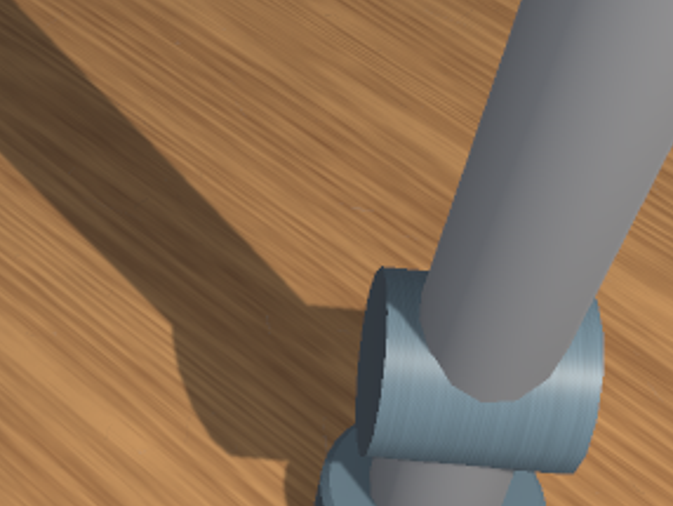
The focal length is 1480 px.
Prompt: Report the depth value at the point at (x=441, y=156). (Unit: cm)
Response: Approximately 102.5 cm.

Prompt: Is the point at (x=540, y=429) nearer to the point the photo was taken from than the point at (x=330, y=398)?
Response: yes

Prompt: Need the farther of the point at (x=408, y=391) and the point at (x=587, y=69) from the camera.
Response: That would be the point at (x=408, y=391).

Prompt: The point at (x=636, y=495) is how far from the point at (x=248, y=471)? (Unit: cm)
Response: Straight line: 21.8 cm.

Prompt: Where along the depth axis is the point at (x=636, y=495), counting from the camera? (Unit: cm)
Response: Around 82.8 cm.

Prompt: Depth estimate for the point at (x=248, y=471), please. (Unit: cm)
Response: 79.8 cm or so.

